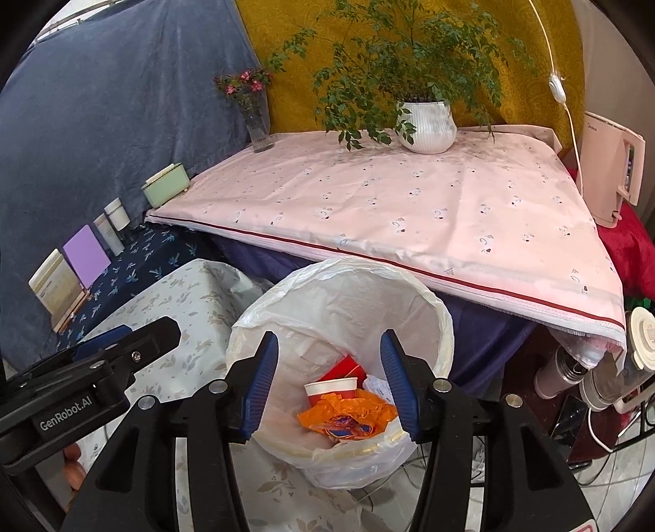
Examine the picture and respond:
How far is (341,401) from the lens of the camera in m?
0.35

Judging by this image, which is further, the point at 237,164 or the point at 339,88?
the point at 237,164

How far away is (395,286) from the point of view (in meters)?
0.32

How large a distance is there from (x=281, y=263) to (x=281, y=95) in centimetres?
78.6

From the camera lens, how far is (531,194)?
0.34 m

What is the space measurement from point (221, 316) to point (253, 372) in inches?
12.12

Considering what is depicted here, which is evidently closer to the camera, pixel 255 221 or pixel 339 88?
pixel 255 221

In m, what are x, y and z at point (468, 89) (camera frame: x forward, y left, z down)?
(0.342, -0.276, -0.368)

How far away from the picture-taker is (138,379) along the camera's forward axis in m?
0.28

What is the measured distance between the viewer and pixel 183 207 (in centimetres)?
64.9

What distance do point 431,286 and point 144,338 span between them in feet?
0.93

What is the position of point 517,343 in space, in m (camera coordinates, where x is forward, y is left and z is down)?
(0.423, -0.406, 0.148)

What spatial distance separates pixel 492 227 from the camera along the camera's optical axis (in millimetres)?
296

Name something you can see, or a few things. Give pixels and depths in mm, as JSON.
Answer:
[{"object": "wrapper", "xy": [348, 420], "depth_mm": 321}, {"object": "cup", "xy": [334, 389], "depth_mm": 371}, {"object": "bin", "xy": [340, 368], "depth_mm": 453}]

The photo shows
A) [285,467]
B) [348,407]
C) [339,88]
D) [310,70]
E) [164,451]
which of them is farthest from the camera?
[310,70]

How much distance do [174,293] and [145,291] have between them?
0.392 feet

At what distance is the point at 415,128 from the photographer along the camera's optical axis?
500 millimetres

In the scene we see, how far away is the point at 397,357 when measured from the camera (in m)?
0.10
